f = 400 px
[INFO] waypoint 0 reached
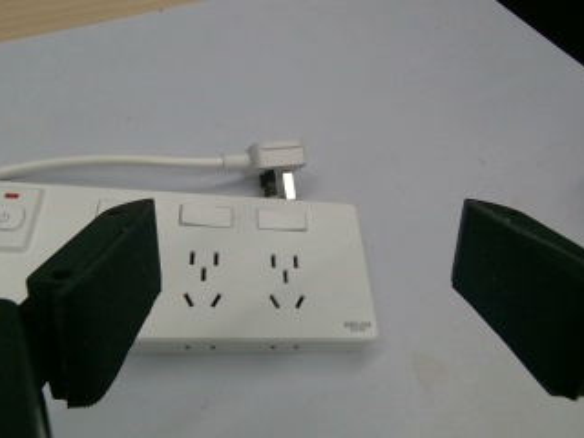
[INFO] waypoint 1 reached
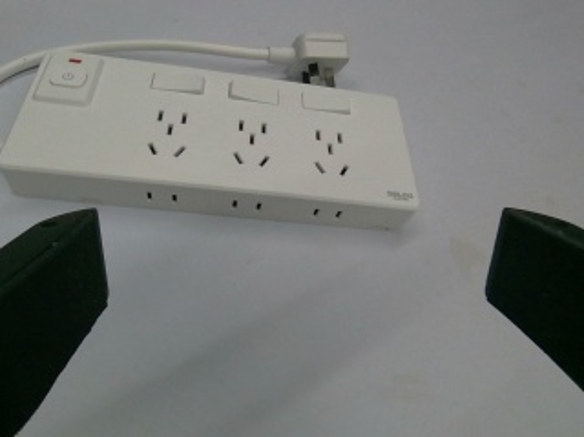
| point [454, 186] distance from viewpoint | 262 mm |
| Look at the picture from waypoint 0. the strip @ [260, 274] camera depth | 213 mm |
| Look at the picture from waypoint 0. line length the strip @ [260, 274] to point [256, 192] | 74 mm |
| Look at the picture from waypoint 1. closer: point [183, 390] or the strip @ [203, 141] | point [183, 390] |
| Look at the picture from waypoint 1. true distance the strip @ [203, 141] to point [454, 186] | 163 mm |
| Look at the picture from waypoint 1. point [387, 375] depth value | 192 mm |
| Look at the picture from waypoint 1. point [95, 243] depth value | 84 mm |
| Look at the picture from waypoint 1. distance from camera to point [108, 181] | 189 mm |
